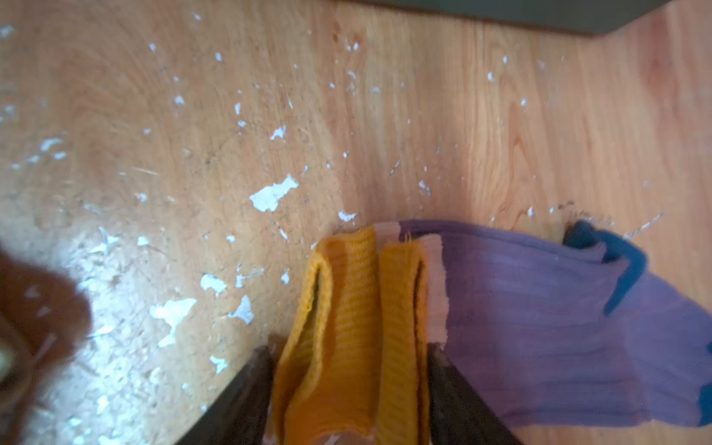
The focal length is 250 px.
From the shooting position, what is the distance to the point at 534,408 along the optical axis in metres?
0.130

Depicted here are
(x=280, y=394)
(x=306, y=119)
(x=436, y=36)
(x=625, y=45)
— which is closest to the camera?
(x=280, y=394)

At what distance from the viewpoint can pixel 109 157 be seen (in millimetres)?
89

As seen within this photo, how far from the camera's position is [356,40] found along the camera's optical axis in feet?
0.404

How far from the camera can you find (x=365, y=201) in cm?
11.8

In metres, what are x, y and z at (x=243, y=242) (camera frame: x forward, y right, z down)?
(0.100, -0.042, 0.010)

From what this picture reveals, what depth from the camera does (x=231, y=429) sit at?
0.060 metres

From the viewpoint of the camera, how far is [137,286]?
0.088m

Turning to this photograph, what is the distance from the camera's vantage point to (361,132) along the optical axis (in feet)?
0.394

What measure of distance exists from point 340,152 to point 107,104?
88mm

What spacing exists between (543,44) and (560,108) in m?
0.041

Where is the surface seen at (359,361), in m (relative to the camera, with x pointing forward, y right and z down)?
(0.090, 0.004, 0.049)

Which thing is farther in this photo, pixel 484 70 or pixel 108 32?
pixel 484 70

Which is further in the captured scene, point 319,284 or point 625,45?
point 625,45

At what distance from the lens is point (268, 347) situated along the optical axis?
98 millimetres

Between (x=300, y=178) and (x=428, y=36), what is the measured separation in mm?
104

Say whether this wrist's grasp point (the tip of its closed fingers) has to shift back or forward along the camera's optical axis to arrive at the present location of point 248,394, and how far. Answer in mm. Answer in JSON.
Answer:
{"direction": "back", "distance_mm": 25}

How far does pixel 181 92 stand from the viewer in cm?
9.7

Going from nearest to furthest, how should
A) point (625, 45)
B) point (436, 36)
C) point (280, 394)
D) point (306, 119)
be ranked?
point (280, 394)
point (306, 119)
point (436, 36)
point (625, 45)

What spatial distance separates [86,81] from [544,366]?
0.235 meters

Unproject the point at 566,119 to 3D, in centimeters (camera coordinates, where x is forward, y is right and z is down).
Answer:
(16.8, 14.8, -6.0)

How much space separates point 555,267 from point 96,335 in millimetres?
204

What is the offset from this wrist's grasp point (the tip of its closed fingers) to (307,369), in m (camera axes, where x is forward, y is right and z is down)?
(-0.006, -0.013, 0.000)

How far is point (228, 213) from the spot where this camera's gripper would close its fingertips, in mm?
69

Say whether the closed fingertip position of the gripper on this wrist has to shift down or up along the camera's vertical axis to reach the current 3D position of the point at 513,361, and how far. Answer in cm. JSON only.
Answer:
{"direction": "down", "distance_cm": 1.9}

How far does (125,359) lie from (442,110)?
6.70 inches

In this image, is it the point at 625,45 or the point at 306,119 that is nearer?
the point at 306,119
